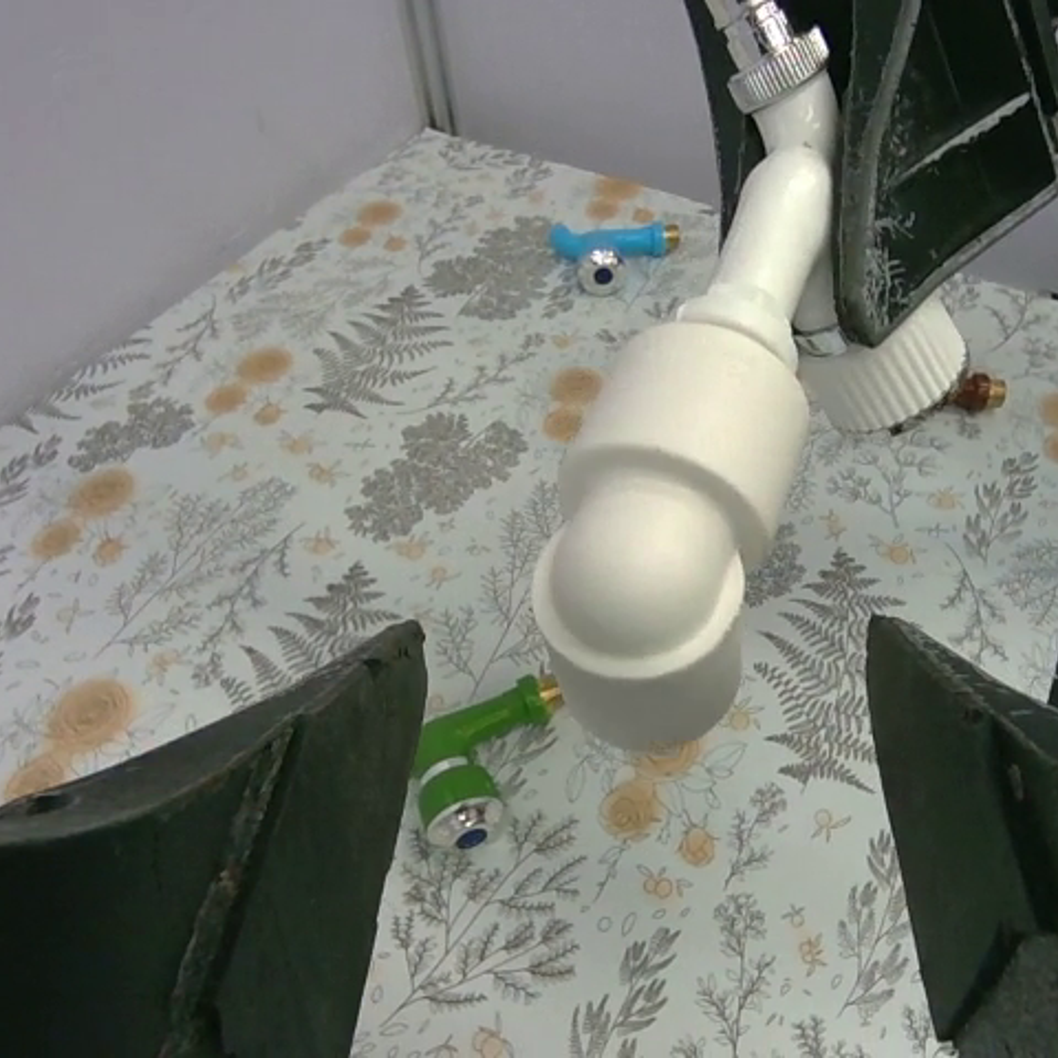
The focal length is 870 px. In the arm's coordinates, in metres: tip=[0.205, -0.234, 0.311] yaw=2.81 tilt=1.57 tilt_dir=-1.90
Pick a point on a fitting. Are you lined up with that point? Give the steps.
Fitting: at (655, 530)
Going straight down, the gripper lands at: (645, 645)
Error right in the image: about 0.003 m
Error up in the image: about -0.001 m
Image right, in the arm's axes = (cos(yaw), sin(yaw)) = (cos(2.81), sin(2.81)) = (-0.946, 0.326)
Image up, in the arm's axes = (-sin(yaw), cos(yaw)) = (-0.326, -0.946)
Move = error right * image right + error up * image up = 0.003 * (-0.946, 0.326) + (-0.001) * (-0.326, -0.946) = (-0.003, 0.002) m
Goal = tip + move = (0.205, -0.234) + (-0.003, 0.002) = (0.202, -0.232) m
Length of the move = sqrt((-0.003)^2 + 0.002^2) = 0.004 m
Lined up (within 0.02 m)? 0.004 < 0.02, so yes
